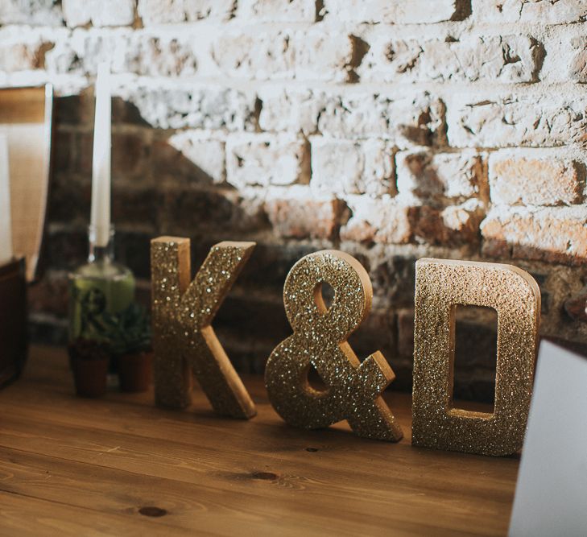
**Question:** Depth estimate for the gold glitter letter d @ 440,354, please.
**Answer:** about 125.1 centimetres

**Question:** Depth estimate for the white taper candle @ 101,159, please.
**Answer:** about 143.2 centimetres

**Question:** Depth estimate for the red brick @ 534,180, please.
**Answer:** about 134.3 centimetres

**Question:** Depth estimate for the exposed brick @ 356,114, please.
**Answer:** about 141.4 centimetres

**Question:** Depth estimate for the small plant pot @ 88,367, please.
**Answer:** about 139.7 centimetres

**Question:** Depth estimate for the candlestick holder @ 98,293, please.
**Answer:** about 144.9 centimetres

